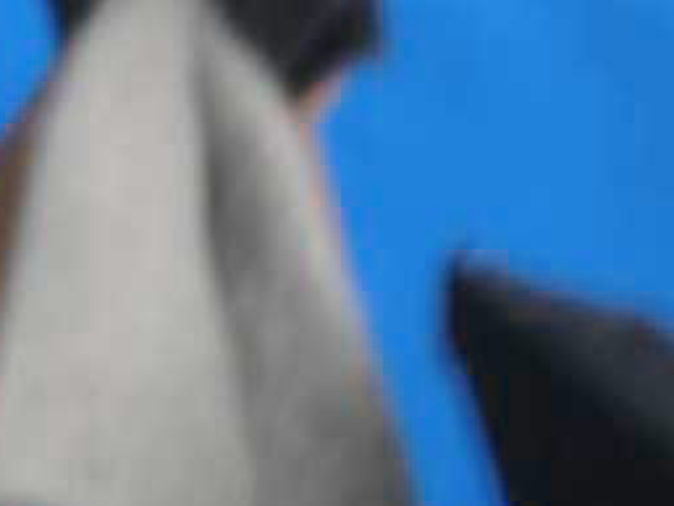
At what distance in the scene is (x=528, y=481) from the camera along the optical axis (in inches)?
5.77

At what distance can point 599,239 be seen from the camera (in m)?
0.320

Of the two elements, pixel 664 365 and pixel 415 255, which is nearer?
pixel 664 365

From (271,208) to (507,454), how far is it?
0.031 meters

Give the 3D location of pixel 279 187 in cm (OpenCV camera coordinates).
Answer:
(-0.5, -0.6, 14.9)

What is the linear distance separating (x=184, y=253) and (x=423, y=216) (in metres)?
0.176

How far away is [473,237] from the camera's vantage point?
1.042 feet

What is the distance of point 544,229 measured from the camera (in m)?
0.319

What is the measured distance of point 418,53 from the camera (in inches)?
12.74

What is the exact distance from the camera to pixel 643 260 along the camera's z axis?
0.320 meters

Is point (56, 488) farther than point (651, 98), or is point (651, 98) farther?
point (651, 98)

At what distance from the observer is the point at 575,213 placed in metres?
0.320

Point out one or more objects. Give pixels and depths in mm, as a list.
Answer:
- sponge (163,381): 138 mm

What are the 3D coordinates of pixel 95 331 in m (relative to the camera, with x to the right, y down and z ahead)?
(-0.020, 0.006, 0.136)

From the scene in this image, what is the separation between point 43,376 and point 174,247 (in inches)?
0.68

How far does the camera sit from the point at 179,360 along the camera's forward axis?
0.140 meters

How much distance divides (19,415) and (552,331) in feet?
0.143

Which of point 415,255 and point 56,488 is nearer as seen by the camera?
point 56,488
